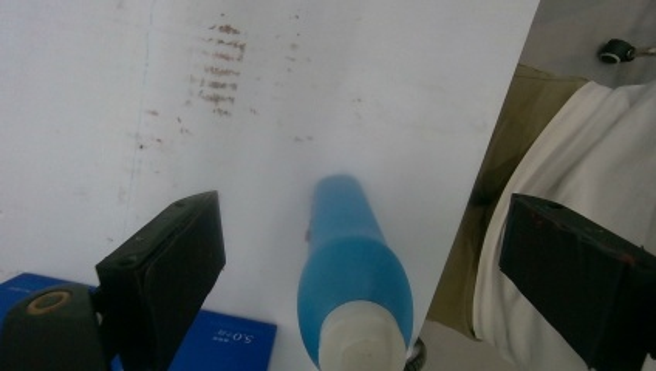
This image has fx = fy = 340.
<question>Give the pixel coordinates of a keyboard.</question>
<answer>not in this picture</answer>
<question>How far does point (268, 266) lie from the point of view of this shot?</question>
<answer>~315 mm</answer>
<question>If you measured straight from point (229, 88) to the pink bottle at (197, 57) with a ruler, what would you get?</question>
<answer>pink bottle not found</answer>
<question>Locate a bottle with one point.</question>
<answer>(351, 271)</answer>
